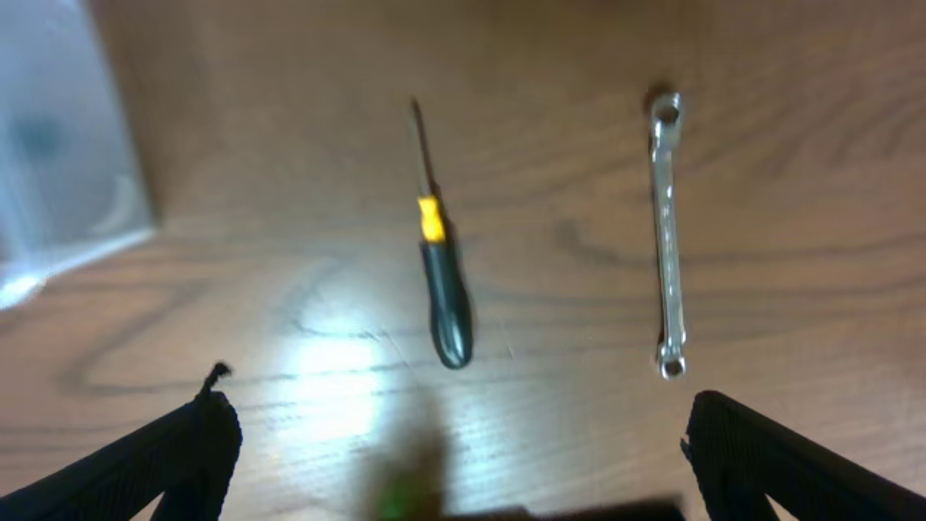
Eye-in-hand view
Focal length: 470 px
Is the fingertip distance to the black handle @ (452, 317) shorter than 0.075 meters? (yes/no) No
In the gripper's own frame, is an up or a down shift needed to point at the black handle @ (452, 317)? Down
